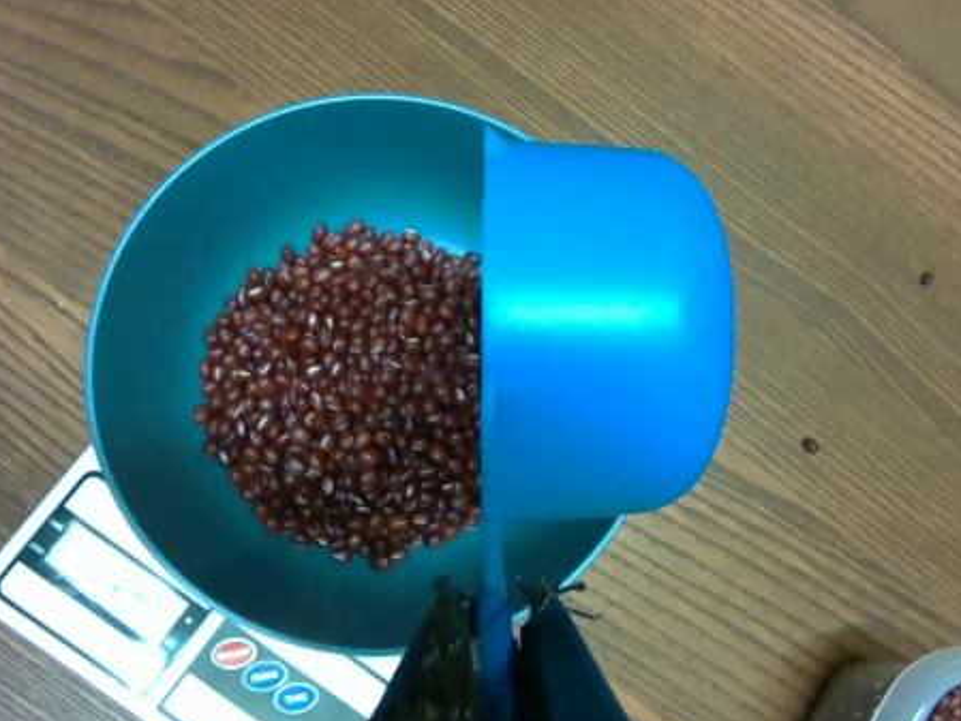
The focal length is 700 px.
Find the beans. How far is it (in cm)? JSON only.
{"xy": [343, 401], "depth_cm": 24.3}
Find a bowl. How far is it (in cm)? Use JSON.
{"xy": [150, 294], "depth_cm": 21.2}
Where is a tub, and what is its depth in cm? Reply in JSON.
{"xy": [846, 711], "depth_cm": 28.6}
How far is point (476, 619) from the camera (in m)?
0.08
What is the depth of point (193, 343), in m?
0.24
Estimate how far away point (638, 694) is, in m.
0.30
